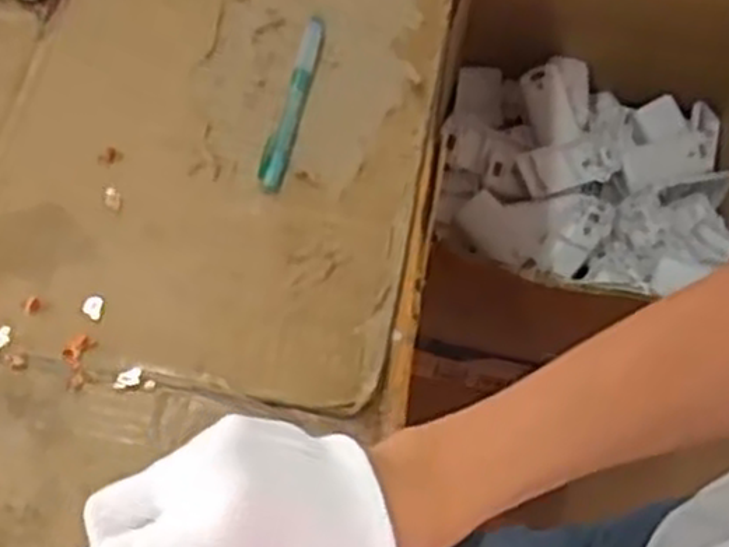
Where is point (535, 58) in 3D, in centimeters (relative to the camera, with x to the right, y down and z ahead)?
(16.4, -20.7, 98.1)

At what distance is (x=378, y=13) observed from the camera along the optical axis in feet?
2.050

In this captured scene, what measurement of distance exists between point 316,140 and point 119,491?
26.5 cm

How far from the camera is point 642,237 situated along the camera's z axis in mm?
872

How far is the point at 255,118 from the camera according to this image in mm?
584

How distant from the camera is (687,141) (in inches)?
36.87

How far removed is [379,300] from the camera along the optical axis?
0.520 m

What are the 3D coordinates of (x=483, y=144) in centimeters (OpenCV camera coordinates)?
(10.8, -11.6, 92.0)

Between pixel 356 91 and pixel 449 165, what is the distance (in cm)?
33.6

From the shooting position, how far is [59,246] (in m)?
0.530

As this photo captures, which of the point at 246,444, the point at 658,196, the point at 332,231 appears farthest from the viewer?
the point at 658,196

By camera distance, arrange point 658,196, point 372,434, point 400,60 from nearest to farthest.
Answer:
point 372,434 < point 400,60 < point 658,196

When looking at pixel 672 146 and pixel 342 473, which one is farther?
pixel 672 146

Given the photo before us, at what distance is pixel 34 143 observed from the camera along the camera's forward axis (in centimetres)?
56.2

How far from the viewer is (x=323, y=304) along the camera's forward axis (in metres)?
0.517

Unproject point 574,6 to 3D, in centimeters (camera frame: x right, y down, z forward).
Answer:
(18.1, -23.0, 88.0)

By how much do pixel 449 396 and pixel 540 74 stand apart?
309 millimetres

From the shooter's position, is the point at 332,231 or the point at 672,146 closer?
the point at 332,231

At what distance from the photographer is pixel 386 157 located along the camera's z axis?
1.878 ft

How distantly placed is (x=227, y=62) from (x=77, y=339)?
0.626 feet

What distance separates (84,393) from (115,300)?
0.172 feet

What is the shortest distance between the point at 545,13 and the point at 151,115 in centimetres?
44.5

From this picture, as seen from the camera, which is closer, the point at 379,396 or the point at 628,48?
the point at 379,396
